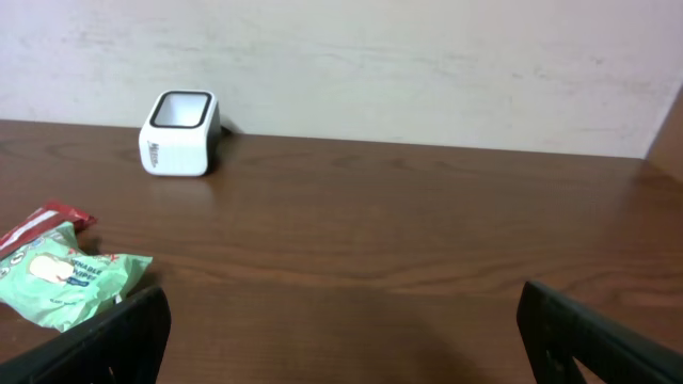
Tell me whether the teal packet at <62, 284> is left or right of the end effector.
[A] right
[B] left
B

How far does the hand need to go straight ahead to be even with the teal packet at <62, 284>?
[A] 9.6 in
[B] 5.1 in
B

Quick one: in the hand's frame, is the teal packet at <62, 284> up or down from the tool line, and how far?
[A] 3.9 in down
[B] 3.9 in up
A

